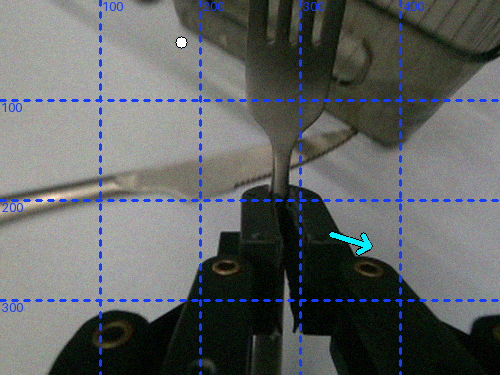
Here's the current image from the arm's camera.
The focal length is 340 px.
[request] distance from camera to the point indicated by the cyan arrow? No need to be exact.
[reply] roughly 164mm
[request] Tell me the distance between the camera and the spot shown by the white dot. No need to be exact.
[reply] roughly 198mm
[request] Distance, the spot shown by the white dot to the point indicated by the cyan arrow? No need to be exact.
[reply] roughly 153mm
